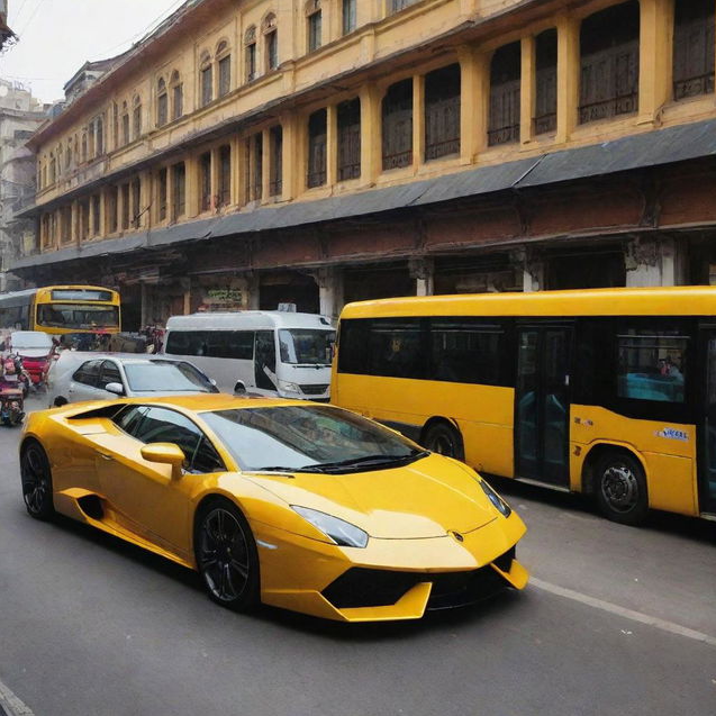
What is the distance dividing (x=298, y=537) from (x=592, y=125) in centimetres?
1447

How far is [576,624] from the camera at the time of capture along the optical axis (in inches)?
180

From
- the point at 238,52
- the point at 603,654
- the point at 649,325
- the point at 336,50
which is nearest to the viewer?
the point at 603,654

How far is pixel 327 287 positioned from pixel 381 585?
19.2 metres

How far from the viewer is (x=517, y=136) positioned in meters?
18.0

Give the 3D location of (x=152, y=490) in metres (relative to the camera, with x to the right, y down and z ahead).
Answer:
(-1.47, 0.95, 5.37)

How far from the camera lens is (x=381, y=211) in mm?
19096

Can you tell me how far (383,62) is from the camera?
66.6 ft

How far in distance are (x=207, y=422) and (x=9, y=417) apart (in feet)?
34.7

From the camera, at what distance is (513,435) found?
8.97 metres

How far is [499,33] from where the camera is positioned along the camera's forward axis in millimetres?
17941

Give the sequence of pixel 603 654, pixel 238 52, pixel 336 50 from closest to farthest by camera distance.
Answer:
pixel 603 654, pixel 336 50, pixel 238 52

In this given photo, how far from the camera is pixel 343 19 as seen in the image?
75.0ft

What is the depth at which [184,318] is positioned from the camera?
20.9 meters

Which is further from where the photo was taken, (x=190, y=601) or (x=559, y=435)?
(x=559, y=435)

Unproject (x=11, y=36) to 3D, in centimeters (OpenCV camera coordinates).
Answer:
(-1458, -1354, 3155)

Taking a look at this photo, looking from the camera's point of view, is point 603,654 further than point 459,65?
No

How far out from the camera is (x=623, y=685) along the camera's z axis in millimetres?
3722

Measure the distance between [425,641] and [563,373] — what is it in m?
4.93

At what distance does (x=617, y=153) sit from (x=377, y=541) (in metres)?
12.5

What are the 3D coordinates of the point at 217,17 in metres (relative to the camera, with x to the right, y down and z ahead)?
(-5.44, -13.19, 29.01)

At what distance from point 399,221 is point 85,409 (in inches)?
559

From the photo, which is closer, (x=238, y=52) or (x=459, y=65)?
(x=459, y=65)
